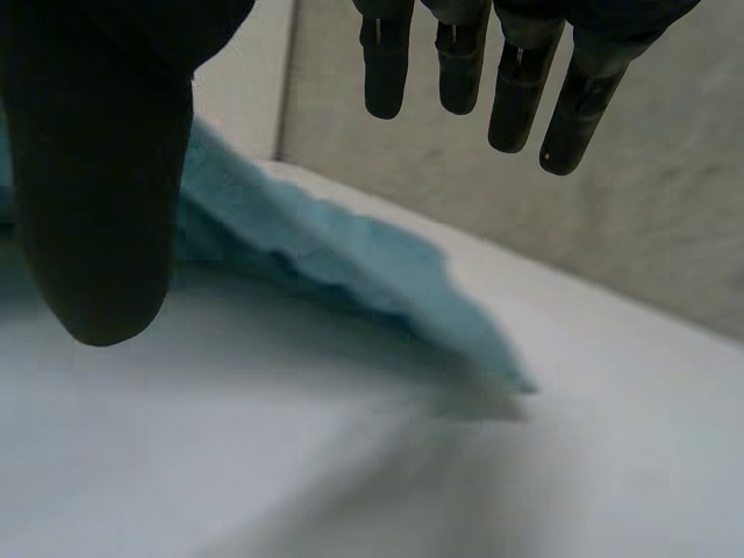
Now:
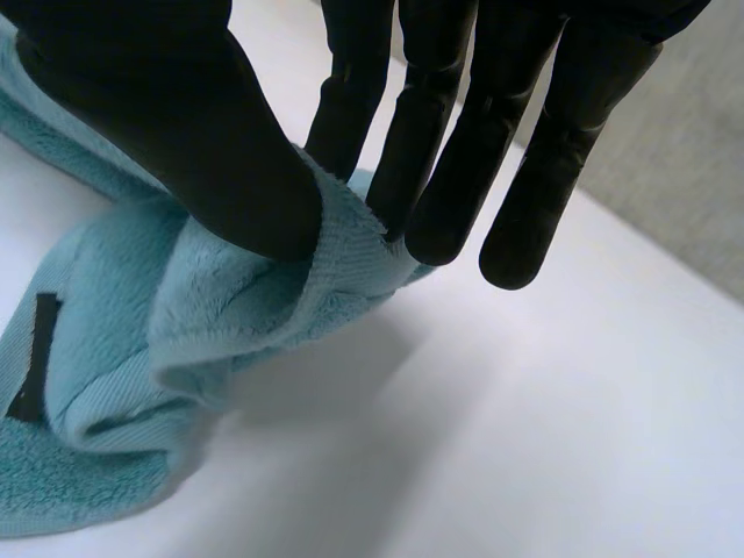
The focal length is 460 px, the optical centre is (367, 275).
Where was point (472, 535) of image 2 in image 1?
out of view
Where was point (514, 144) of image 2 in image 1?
[641, 308]
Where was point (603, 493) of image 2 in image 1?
out of view
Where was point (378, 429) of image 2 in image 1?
out of view
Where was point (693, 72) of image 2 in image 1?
out of view
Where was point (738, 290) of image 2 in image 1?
out of view
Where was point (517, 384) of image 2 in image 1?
out of view
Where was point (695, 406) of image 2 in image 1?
out of view
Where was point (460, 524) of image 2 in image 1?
out of view
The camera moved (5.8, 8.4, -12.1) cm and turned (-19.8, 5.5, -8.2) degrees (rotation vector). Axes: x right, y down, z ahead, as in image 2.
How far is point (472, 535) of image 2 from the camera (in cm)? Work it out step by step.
Same point in image 1: out of view, so can't triangulate
Depth ≈ 23.4 cm
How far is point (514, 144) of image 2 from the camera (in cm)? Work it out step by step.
Same point in image 1: (641, 308)
Lens distortion: small
With the camera's turn undone = (641, 308) rotated by (19.8, -5.5, 8.2) degrees = (593, 184)
Parallax in x = 593 - 514 = 79 px
Pixels from centre = 593 - 367 = 226 px
Depth = (focal length · move right - pixels from centre · move ahead) / parallax = (460 · 5.8 - 226 · (-12.1)) / 79 = (2668 - (-2734.6)) / 79 = 5402.6 / 79 = 68.4 cm
